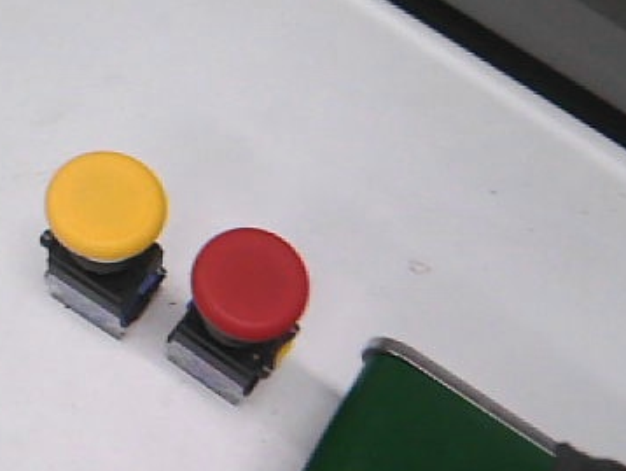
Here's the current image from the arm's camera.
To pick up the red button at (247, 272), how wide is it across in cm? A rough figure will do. Around 4 cm across.
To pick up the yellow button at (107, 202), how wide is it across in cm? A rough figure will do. Around 4 cm across.
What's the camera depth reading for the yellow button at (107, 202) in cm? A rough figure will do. It's roughly 27 cm from the lens.
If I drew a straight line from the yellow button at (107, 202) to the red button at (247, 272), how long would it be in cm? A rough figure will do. My estimate is 5 cm.
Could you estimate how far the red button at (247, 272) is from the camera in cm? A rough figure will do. Approximately 27 cm.
